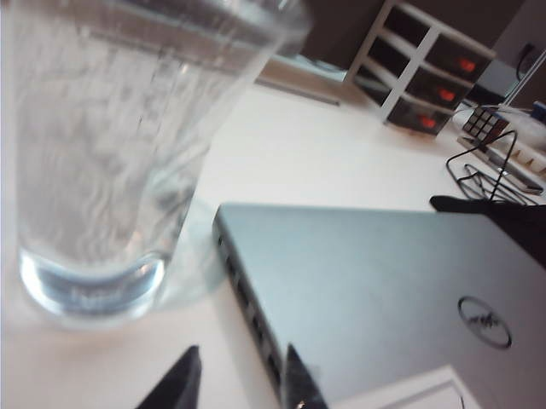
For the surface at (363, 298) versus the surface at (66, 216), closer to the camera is the surface at (66, 216).
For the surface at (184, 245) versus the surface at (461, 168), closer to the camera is the surface at (184, 245).
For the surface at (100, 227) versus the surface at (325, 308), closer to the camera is the surface at (100, 227).
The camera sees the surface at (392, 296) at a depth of two hundred forty-three millimetres.
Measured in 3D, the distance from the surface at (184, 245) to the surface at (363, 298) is one hundred eleven millimetres.
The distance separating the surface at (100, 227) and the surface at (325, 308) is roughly one hundred twenty-six millimetres.
